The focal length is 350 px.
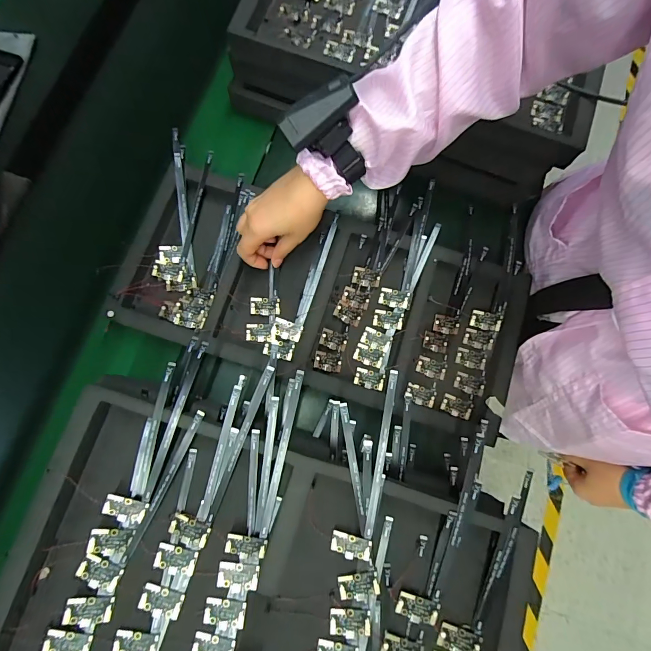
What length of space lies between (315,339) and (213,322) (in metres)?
0.124

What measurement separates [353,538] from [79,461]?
0.849 ft

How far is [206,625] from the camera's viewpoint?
0.319m

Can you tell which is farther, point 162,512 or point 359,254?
point 359,254

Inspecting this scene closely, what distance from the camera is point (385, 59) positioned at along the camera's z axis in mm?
443

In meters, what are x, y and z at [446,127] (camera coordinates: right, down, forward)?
(0.110, -0.181, 0.321)

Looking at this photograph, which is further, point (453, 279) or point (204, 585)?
point (453, 279)

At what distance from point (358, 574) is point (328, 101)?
422 mm

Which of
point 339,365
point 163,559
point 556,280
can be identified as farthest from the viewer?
point 339,365

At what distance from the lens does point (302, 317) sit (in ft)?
1.464

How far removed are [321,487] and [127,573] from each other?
191 millimetres

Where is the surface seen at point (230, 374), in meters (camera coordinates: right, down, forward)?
(-0.116, 0.059, 0.430)

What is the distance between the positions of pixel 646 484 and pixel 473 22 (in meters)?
0.483

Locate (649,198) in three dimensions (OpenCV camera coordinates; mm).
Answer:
(189, -74, 206)

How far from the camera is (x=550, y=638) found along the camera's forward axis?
1050 mm

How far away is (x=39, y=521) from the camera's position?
297mm

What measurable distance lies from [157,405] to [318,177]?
0.864 feet

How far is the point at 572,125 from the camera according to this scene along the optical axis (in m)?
0.411

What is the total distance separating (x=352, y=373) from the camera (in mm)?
437

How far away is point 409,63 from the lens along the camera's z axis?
298 mm

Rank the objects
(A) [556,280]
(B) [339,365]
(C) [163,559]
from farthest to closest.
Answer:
(B) [339,365] → (A) [556,280] → (C) [163,559]

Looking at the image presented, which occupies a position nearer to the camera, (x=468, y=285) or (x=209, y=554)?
(x=209, y=554)

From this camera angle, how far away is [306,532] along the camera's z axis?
1.072ft
